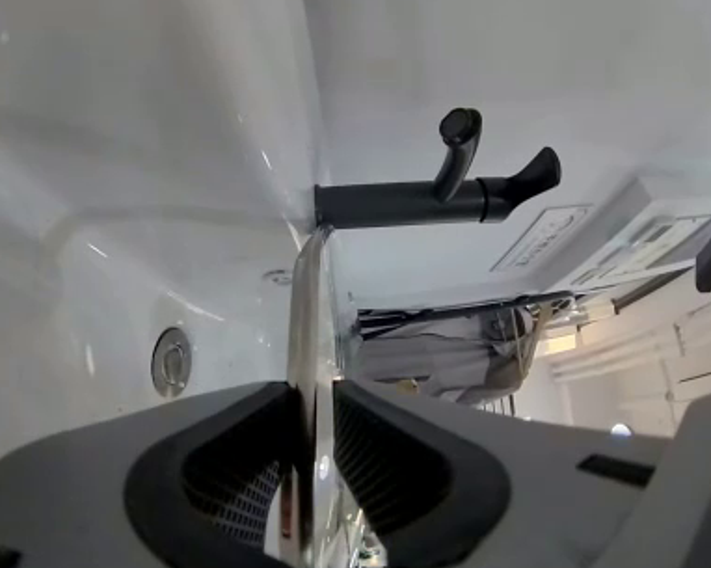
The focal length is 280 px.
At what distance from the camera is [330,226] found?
0.790 feet

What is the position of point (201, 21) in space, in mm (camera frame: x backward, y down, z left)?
(-52, -76, 43)

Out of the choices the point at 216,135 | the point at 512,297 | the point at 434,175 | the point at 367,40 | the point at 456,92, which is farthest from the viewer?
the point at 512,297

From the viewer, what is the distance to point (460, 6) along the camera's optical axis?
5.98 inches

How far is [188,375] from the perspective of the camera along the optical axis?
0.23 metres

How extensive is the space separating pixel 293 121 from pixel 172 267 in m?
0.13

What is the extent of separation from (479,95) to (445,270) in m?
0.42

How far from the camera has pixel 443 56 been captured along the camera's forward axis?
19.2cm

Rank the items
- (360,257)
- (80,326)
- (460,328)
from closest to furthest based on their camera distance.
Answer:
(80,326) → (360,257) → (460,328)

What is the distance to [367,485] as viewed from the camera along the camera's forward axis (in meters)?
0.09

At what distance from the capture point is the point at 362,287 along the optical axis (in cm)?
63.8

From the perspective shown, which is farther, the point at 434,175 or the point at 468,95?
the point at 434,175

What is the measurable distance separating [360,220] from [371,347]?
30.93 inches

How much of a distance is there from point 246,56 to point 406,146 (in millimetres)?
231

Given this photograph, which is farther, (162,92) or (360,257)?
(360,257)

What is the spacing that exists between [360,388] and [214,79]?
0.12 meters

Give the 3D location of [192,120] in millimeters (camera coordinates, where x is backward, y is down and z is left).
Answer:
(-79, -58, 58)

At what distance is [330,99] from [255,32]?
146mm

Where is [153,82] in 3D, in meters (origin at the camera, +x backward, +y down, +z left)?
(-0.061, -0.063, 0.063)

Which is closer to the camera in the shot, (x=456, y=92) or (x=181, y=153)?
(x=181, y=153)

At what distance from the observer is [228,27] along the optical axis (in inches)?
2.53

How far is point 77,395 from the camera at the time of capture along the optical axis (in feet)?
0.35

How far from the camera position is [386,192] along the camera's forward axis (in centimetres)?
23.2
